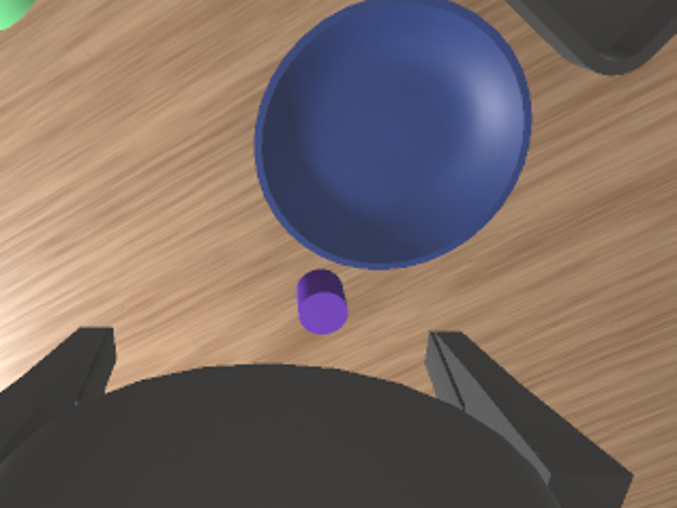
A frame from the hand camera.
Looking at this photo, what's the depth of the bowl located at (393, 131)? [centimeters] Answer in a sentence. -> The image puts the bowl located at (393, 131) at a depth of 25.2 cm.
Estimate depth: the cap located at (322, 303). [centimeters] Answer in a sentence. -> The camera's distance to the cap located at (322, 303) comes out to 26.2 cm.
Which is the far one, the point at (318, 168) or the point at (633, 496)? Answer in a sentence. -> For the point at (318, 168) versus the point at (633, 496), the deeper object is the point at (633, 496).
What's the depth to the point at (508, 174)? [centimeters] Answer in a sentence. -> From the lens, the point at (508, 174) is about 24.9 cm away.
